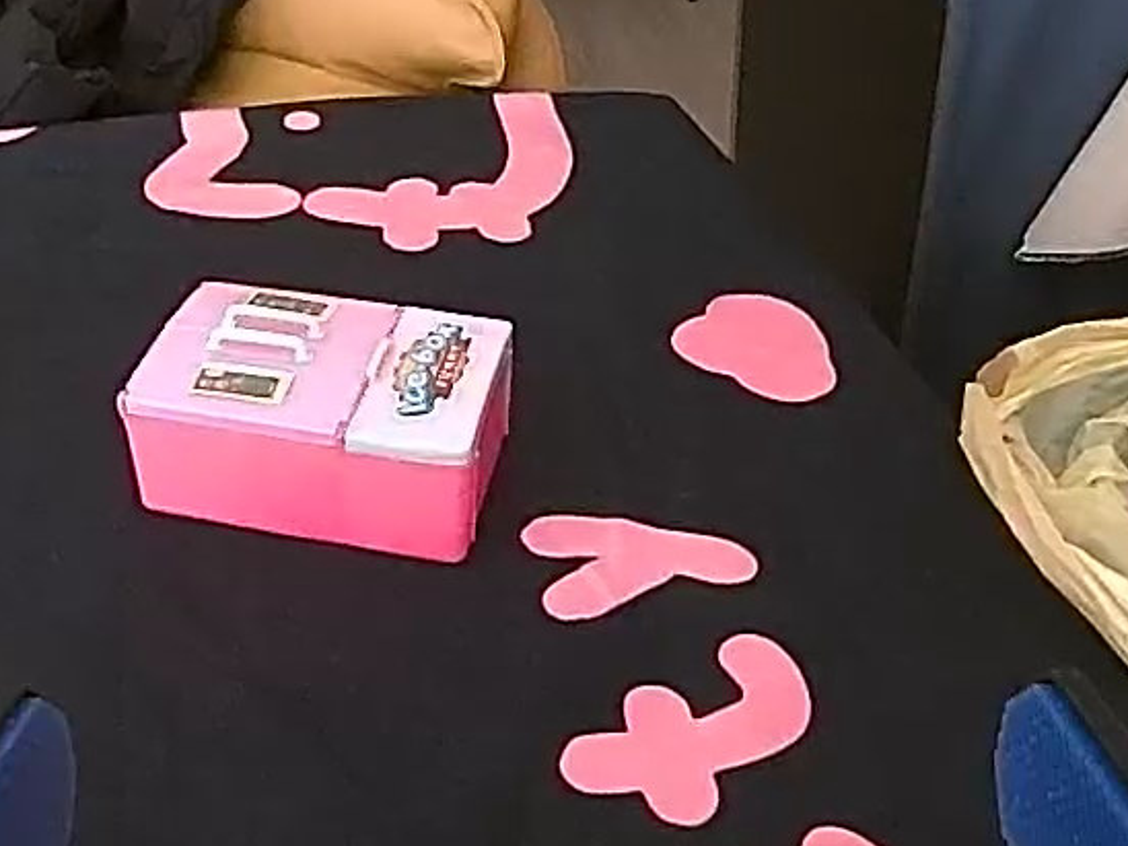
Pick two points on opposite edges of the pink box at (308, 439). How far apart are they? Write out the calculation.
True span ≈ 7.9 cm
Edges: (293, 538), (331, 296)
Apparent span = sqrt((331 - 293)^2 + (538 - 296)^2) = 245 px
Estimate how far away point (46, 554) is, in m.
0.373
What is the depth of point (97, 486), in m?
0.402
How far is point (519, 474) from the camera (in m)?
0.419
